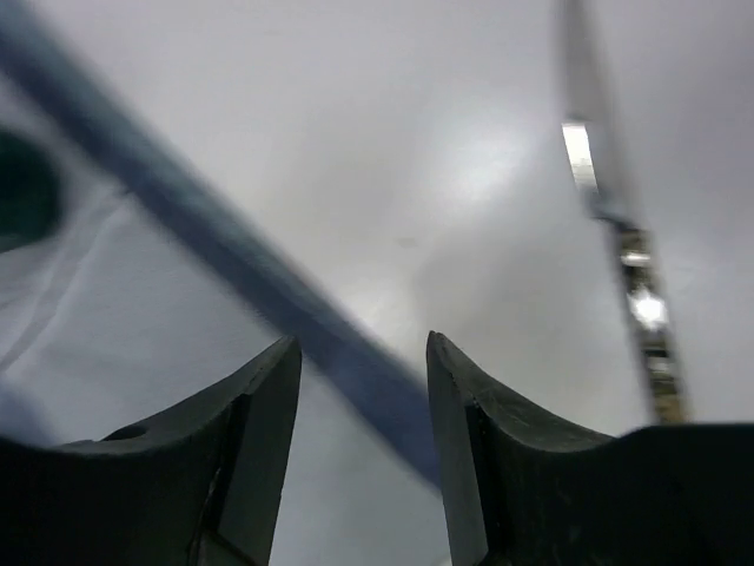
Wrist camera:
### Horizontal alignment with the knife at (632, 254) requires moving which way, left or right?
My answer: right.

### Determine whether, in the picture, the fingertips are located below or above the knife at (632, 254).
In the picture, the fingertips are below the knife at (632, 254).

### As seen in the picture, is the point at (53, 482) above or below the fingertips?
The point at (53, 482) appears below the fingertips in the picture.

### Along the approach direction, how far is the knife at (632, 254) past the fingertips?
Around 0.063 m to go.

